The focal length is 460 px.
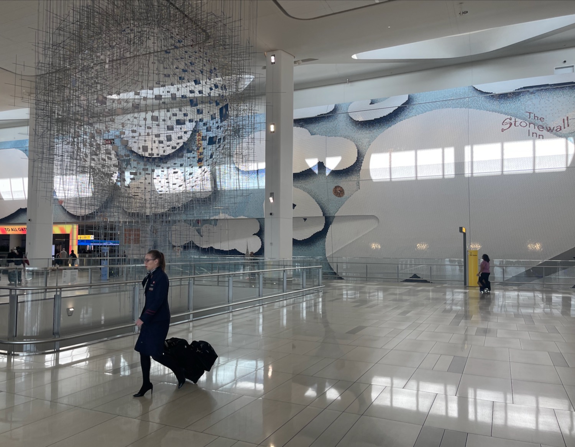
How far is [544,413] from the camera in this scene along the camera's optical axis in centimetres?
362

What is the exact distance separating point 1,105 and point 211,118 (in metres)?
18.7

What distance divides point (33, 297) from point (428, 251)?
1493 cm

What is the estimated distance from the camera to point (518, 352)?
5.75 meters

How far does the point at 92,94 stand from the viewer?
227 inches

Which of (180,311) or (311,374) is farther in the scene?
(180,311)

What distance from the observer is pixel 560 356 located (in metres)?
5.58

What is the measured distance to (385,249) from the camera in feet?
62.1

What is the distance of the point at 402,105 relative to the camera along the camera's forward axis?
18766 mm

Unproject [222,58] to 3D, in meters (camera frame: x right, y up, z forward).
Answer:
(-0.90, 2.28, 6.40)

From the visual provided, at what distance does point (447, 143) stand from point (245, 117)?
11.6 metres

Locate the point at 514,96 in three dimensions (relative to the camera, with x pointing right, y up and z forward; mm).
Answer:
(8295, 4655, 16859)

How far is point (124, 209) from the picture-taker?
6652 mm

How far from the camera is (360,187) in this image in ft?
64.0

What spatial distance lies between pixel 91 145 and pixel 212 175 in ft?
6.66

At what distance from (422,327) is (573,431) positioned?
420 cm

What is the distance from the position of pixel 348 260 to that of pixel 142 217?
12622 mm

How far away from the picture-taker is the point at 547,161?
16359 mm

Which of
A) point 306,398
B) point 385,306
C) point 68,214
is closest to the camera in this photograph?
point 306,398

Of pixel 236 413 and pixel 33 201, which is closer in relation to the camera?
pixel 236 413

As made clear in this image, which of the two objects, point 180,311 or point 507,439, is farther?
point 180,311

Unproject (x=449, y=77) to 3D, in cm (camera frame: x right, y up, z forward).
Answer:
(640, 578, 1828)

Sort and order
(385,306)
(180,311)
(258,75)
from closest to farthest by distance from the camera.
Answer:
1. (180,311)
2. (385,306)
3. (258,75)
